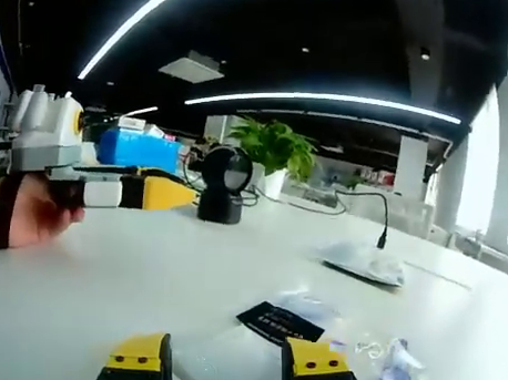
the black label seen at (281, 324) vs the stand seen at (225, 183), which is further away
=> The stand
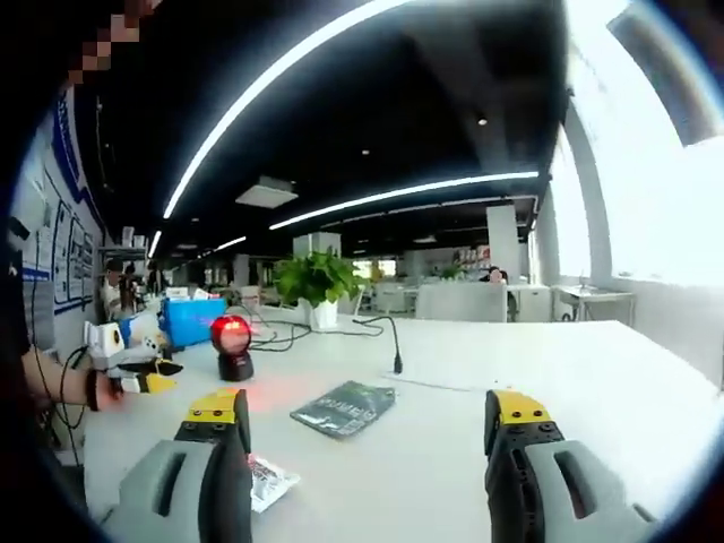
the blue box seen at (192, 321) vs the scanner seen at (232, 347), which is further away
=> The blue box
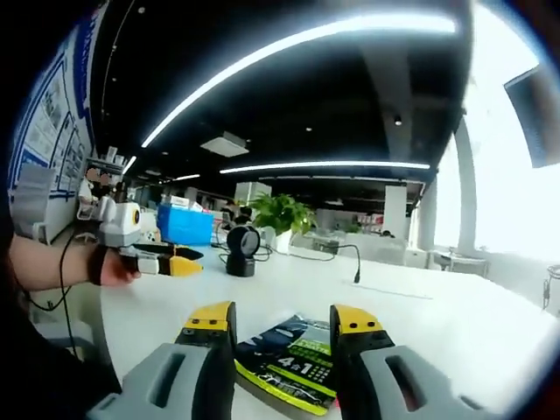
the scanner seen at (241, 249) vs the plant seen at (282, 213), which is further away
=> The plant
